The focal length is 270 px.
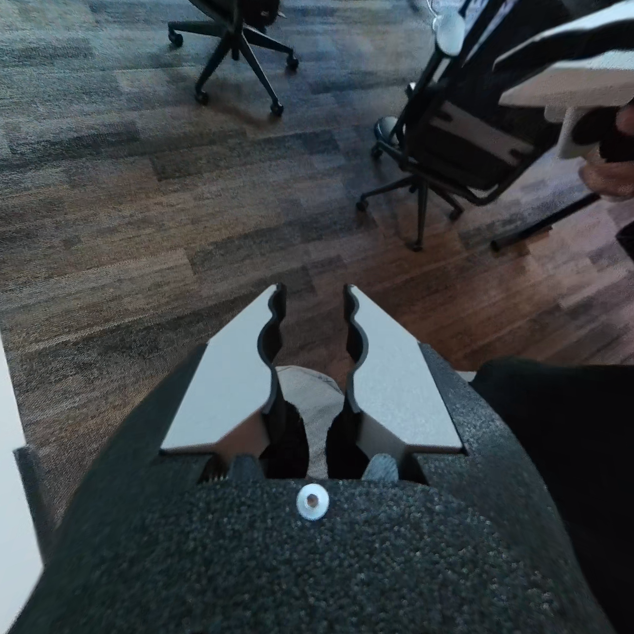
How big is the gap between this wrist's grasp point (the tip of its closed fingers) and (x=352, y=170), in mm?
1664

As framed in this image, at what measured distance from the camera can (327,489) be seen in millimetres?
52

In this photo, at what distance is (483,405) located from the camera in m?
0.073

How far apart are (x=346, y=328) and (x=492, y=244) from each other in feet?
3.850

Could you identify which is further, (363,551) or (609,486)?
(609,486)

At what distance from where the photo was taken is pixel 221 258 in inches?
49.24

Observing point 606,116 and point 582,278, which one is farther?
point 582,278

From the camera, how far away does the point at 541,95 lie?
0.162 metres

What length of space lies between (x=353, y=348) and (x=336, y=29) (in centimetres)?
260.8

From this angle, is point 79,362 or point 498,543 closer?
point 498,543

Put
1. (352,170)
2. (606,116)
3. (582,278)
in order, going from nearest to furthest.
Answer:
1. (606,116)
2. (352,170)
3. (582,278)

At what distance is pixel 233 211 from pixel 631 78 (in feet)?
4.499

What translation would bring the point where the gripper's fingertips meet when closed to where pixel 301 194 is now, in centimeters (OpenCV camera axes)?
(-8.3, -64.7, 128.9)

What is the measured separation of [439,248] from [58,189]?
190.6 cm

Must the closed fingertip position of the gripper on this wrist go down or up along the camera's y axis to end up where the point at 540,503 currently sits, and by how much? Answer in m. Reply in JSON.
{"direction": "down", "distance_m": 0.052}

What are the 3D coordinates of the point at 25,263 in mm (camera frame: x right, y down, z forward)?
(-1151, -213, 1050)

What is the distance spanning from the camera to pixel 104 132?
1251 millimetres

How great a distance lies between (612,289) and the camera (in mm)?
1906

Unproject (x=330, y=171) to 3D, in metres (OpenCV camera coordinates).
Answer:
(0.077, -0.836, 1.525)

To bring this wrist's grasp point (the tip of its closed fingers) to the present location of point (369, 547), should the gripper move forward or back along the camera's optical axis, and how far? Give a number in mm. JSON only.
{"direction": "back", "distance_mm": 109}

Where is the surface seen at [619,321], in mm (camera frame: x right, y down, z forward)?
(2100, 31, 1848)

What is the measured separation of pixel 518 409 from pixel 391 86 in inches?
91.25

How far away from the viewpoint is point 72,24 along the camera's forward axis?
4.394ft

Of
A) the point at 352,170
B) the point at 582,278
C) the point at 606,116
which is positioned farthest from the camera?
the point at 582,278

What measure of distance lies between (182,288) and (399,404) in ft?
4.174

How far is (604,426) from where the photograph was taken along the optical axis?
19.6cm

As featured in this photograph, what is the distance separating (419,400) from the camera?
0.244 feet
